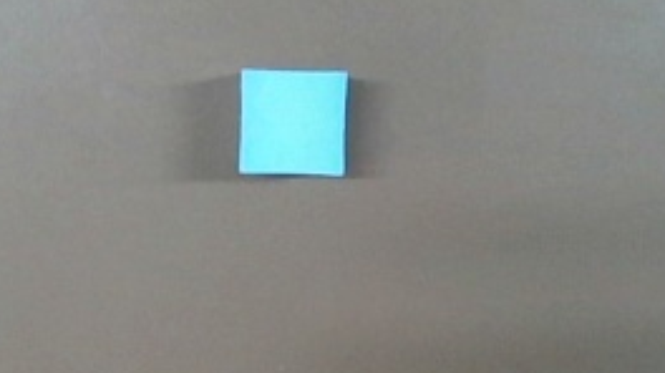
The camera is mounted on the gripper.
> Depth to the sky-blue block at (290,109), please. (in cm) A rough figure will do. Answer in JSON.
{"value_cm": 56}
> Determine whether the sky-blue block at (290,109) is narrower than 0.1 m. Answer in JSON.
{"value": true}
